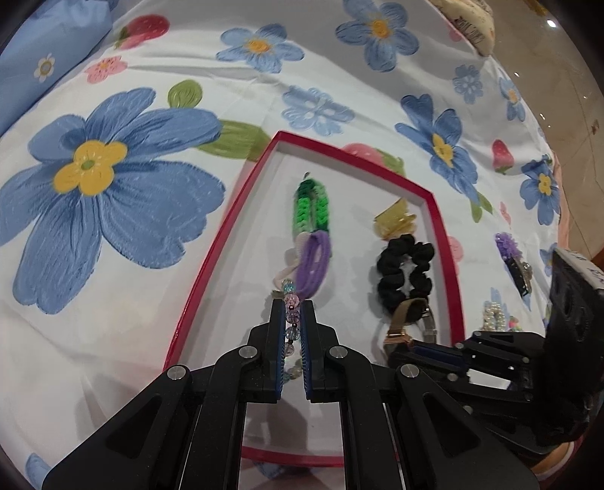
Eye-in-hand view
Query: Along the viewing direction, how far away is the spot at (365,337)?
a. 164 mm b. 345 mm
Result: a
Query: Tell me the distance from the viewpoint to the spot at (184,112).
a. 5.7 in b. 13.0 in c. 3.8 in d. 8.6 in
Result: d
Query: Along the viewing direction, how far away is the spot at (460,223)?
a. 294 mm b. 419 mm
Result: a
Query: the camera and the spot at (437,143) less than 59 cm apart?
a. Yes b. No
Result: a
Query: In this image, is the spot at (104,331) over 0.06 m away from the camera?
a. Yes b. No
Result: a
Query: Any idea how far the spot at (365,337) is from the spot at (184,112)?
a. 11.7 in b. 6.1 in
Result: a
